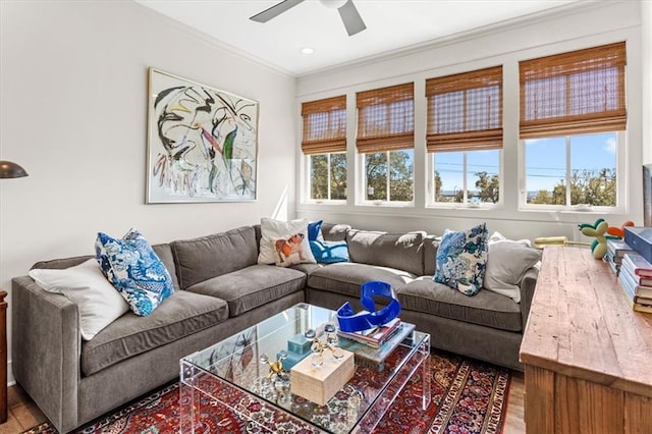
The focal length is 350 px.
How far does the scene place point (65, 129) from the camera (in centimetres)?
242

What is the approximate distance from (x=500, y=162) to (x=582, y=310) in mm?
2506

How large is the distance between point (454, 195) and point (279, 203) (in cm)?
202

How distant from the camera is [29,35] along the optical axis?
223 centimetres

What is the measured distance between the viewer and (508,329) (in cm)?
226

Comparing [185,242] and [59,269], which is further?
[185,242]

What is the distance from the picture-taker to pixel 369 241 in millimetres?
3527

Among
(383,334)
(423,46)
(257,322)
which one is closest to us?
(383,334)

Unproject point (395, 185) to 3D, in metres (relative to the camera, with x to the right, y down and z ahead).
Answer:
(0.77, -0.34, 3.88)

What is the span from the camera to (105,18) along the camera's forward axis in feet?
8.52

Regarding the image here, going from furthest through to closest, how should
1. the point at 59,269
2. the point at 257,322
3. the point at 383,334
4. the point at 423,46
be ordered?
the point at 423,46
the point at 257,322
the point at 59,269
the point at 383,334

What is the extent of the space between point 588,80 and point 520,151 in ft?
2.30

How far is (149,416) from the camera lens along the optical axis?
1.89 metres

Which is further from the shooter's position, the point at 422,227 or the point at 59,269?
the point at 422,227

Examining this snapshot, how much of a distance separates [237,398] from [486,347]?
162 cm

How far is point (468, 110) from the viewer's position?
3.33 meters

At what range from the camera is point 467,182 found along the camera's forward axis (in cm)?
345

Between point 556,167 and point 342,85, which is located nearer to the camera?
point 556,167

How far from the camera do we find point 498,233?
9.95ft

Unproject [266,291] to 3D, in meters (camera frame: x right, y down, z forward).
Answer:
(-0.47, 0.59, 2.76)

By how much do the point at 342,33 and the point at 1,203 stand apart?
9.52 feet

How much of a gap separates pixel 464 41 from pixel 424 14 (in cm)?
63

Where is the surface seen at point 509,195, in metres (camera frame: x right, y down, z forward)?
(1.65, -0.20, 3.14)
